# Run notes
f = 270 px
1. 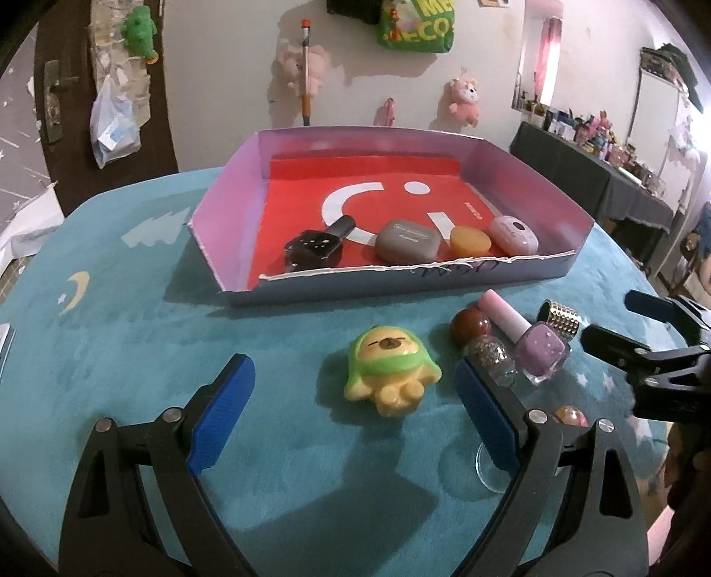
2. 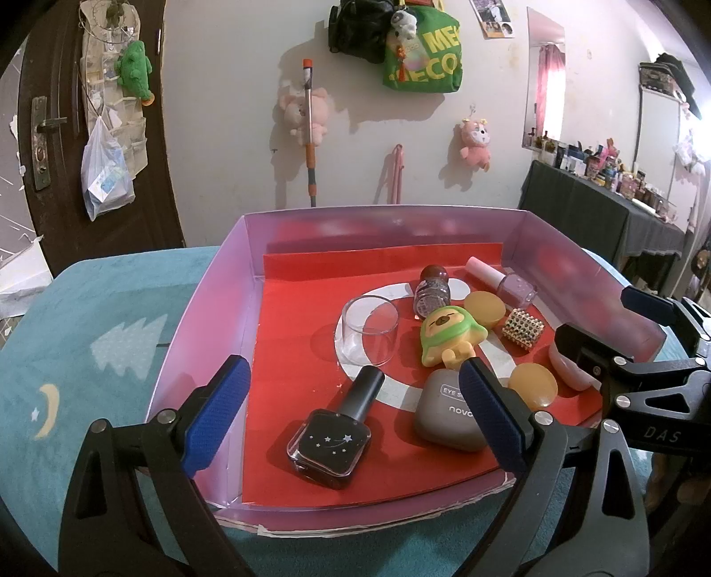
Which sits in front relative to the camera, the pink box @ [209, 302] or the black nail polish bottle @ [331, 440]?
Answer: Looks like the black nail polish bottle.
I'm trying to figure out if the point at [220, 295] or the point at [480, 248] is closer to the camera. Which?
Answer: Closer: the point at [220, 295]
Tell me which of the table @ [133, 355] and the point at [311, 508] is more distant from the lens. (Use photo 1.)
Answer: The table @ [133, 355] is farther.
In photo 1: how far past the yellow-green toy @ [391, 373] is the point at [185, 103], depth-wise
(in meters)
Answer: Approximately 0.794 meters.
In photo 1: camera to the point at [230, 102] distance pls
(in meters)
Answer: It's roughly 0.967 meters from the lens.
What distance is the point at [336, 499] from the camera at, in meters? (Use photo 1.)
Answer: I'd estimate 0.099 meters.
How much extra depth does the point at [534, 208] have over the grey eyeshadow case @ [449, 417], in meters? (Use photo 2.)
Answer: It's 1.059 meters farther away.
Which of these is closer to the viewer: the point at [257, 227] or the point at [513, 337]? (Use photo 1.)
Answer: The point at [513, 337], I think.
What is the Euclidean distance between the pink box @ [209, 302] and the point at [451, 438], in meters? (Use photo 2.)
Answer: 0.158 meters or so.
